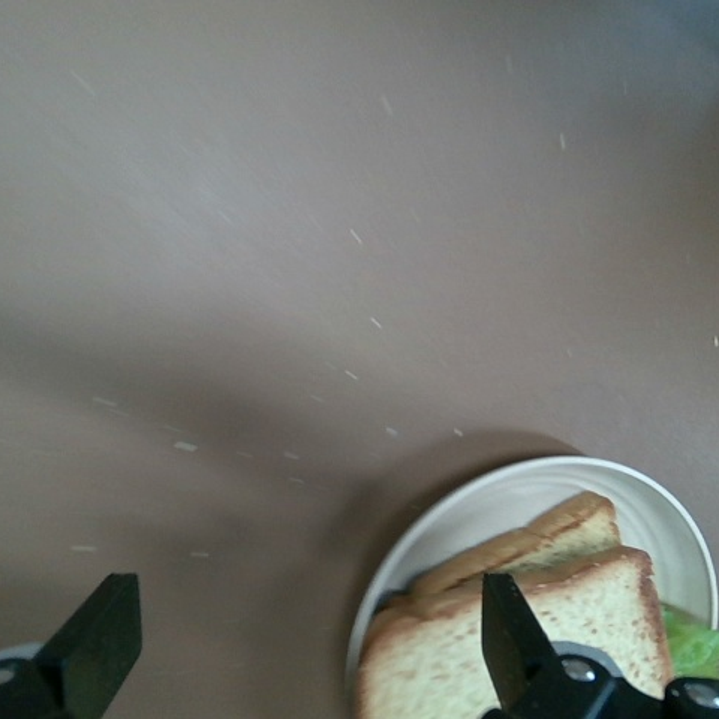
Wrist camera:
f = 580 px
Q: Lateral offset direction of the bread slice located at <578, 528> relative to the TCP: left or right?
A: right
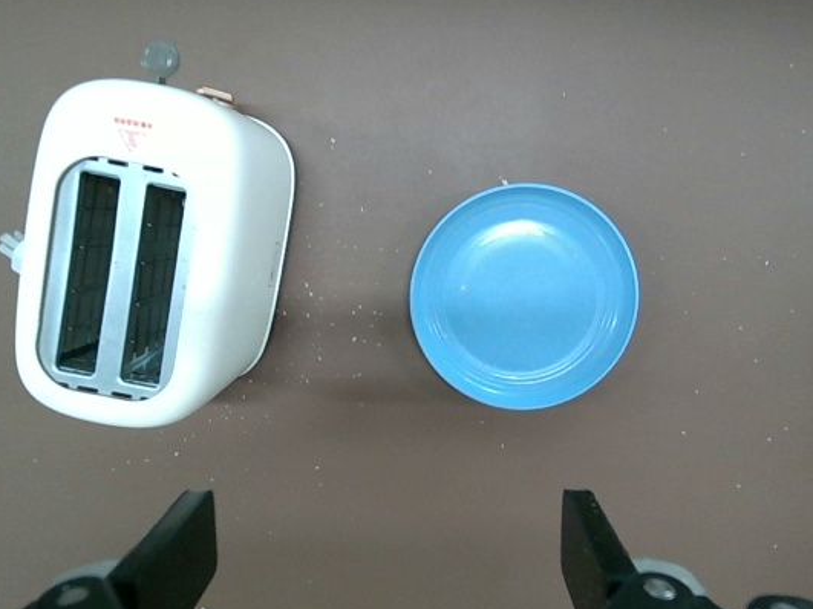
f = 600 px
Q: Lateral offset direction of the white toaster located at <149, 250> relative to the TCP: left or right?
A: left
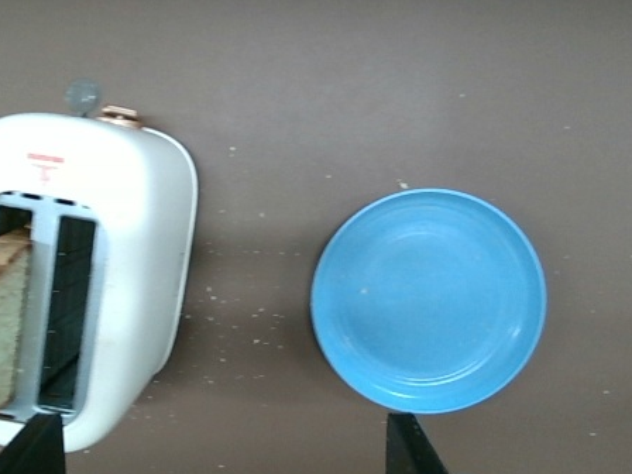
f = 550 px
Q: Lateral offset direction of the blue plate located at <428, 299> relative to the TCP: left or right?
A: right
